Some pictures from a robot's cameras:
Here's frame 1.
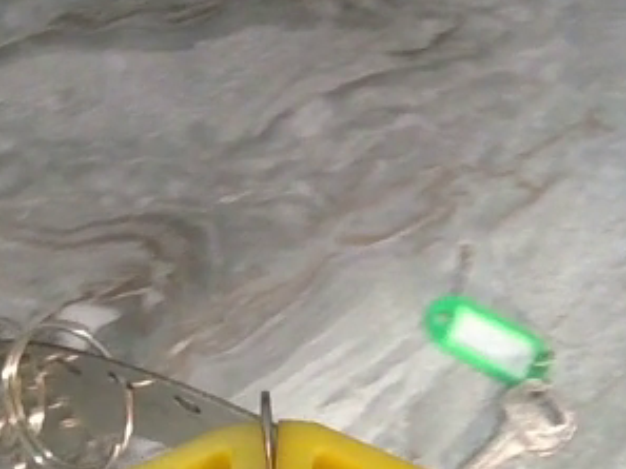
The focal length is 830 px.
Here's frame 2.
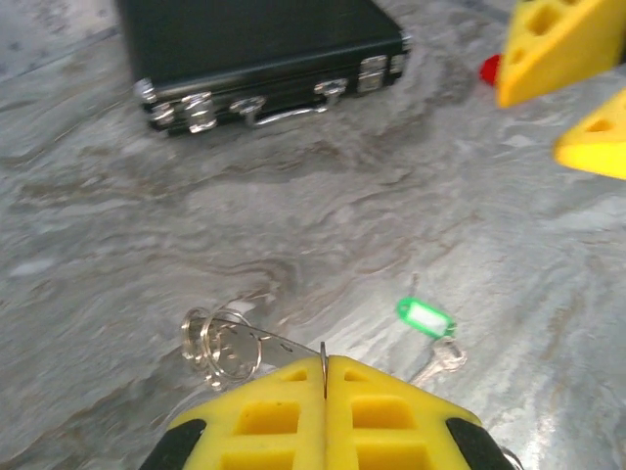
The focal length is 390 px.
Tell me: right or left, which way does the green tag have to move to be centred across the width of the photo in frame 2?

left

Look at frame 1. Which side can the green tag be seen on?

right

